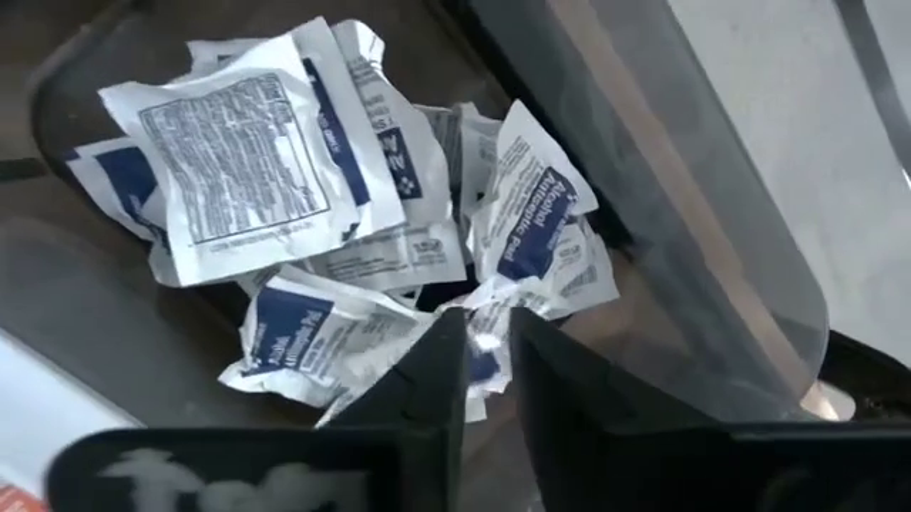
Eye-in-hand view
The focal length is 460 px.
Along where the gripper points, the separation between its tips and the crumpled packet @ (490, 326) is 3.3 centimetres.
